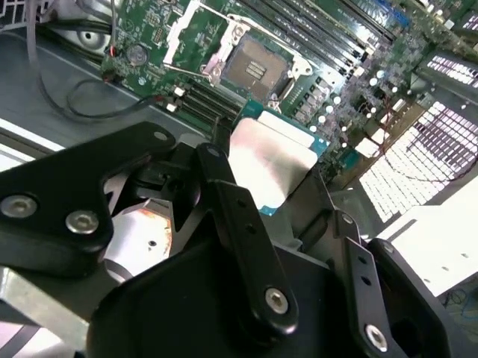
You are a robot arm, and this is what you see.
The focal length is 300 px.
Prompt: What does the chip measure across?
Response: 5.5 cm

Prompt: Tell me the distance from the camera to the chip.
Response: 30.7 cm

